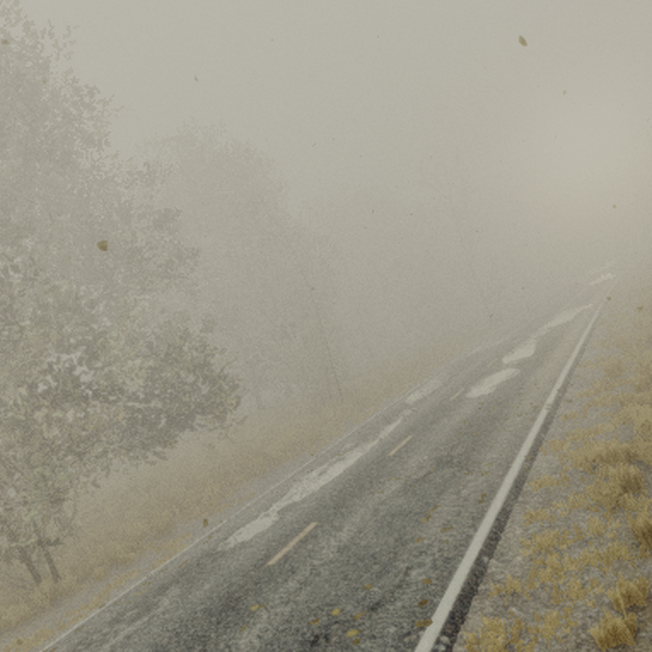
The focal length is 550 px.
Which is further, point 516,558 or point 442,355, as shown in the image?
point 442,355

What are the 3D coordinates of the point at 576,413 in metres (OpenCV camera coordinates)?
(5.72, 2.01, 12.03)

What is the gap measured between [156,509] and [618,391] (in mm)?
13705

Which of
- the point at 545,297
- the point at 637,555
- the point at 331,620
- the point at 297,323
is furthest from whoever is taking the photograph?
the point at 545,297

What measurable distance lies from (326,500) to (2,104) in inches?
506

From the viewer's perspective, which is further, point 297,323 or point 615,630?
point 297,323

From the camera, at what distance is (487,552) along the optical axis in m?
7.43

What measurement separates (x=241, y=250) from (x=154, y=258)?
40.2ft

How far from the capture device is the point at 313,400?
29.0m

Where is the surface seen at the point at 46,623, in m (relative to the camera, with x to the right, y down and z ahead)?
(-5.44, 5.88, 11.54)

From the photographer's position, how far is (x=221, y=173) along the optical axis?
3311cm

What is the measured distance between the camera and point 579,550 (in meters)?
6.78

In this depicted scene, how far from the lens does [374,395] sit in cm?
2480

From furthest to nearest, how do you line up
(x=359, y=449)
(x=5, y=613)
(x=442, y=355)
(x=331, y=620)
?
(x=442, y=355), (x=359, y=449), (x=5, y=613), (x=331, y=620)

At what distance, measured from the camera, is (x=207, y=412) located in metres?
19.0

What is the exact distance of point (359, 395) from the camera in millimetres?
25021

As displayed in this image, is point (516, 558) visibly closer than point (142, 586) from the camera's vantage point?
Yes

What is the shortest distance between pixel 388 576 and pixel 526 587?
1.92m

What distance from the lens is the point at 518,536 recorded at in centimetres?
766

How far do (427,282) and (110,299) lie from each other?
30013 millimetres

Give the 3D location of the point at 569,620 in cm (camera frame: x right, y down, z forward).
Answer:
(251, 301, 548)
